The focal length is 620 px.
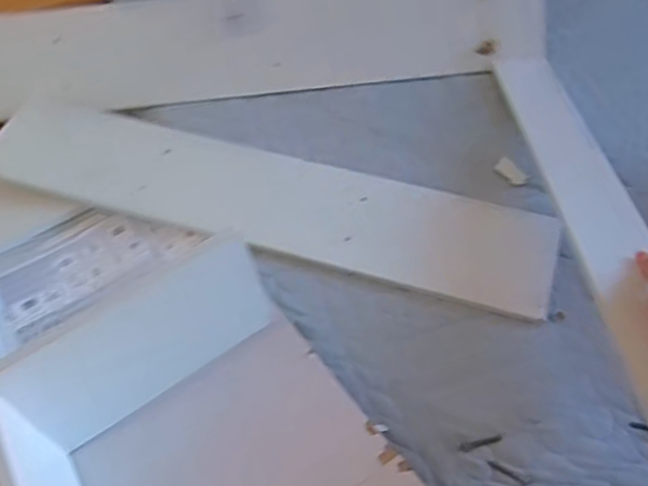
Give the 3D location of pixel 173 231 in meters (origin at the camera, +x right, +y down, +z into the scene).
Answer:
(-0.185, -0.015, 0.780)

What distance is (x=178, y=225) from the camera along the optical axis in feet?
2.580

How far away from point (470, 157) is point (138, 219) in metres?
0.439

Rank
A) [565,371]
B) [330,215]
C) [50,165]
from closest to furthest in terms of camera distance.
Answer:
[565,371]
[330,215]
[50,165]

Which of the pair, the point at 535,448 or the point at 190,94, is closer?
the point at 535,448

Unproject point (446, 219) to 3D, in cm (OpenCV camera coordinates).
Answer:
(14.6, -2.8, 74.1)

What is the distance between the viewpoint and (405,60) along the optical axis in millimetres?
903

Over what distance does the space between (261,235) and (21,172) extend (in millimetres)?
351

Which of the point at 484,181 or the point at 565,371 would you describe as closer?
the point at 565,371

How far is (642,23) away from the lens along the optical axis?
1041 mm

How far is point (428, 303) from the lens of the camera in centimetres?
69.7

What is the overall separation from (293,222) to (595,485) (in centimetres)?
43.2

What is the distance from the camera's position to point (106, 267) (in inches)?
30.31

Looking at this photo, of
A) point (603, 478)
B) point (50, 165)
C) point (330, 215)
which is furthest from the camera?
point (50, 165)

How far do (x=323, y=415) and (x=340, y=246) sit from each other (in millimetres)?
225

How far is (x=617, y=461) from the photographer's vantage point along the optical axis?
1.935 feet

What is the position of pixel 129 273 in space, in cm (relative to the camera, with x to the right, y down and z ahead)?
(-23.3, 3.6, 75.8)

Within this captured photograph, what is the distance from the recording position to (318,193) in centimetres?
77.5

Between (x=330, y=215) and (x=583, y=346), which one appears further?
(x=330, y=215)

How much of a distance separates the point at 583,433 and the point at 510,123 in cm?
40.3

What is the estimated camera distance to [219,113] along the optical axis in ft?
2.969

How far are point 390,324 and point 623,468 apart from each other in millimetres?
267

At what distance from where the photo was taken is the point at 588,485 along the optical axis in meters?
0.579
